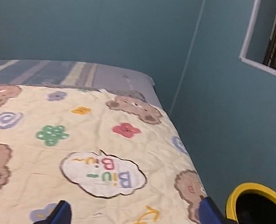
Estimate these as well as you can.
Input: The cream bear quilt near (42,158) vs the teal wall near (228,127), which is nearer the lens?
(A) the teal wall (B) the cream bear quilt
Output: (B) the cream bear quilt
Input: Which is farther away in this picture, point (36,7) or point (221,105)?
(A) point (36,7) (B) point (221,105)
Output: (A) point (36,7)
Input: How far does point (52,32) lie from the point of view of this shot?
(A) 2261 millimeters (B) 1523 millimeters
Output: (B) 1523 millimeters
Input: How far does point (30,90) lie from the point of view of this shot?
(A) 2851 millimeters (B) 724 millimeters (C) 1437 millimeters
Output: (B) 724 millimeters
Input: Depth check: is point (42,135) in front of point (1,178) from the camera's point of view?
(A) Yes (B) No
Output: (B) No
